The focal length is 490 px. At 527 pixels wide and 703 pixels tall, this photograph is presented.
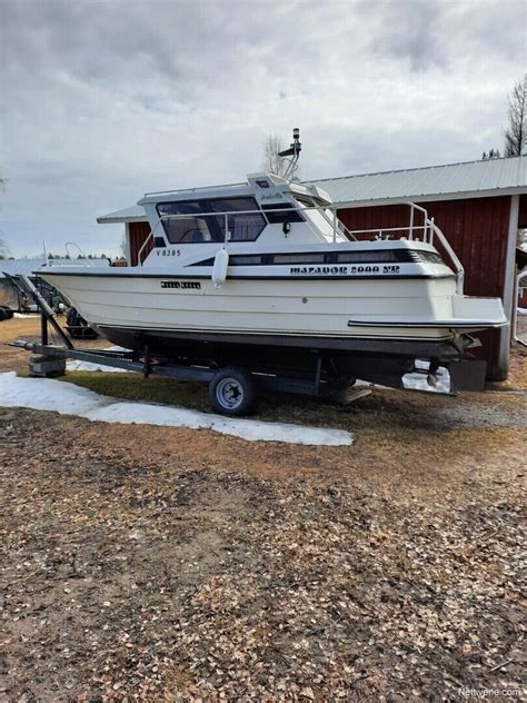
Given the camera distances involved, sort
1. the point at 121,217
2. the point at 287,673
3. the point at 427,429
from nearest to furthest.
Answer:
the point at 287,673 → the point at 427,429 → the point at 121,217

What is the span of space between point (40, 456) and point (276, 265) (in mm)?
3183

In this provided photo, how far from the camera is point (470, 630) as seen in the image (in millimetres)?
2355

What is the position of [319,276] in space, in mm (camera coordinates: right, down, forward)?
(620, -829, 5359)

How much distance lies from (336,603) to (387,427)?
339cm

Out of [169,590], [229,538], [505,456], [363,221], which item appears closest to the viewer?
[169,590]

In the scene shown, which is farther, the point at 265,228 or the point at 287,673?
the point at 265,228

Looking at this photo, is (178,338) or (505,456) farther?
(178,338)

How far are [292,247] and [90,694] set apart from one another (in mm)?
4519

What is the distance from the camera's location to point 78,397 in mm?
6828

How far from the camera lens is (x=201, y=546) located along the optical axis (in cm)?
309

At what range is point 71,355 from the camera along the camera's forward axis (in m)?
7.47

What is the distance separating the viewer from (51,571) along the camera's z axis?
9.29ft

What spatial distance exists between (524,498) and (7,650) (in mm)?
3566

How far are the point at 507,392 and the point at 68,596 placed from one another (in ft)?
23.0

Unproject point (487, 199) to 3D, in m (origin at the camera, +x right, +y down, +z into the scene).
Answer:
(3.80, -2.58, 8.24)

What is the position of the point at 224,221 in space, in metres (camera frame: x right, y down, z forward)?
(-0.49, -1.62, 6.07)

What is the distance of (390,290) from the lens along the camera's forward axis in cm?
509

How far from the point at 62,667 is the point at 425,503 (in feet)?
8.65

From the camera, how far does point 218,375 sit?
6227mm

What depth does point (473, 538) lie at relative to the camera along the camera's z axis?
319cm

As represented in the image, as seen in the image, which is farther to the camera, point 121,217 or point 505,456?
point 121,217

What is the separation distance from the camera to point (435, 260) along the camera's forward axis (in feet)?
18.0
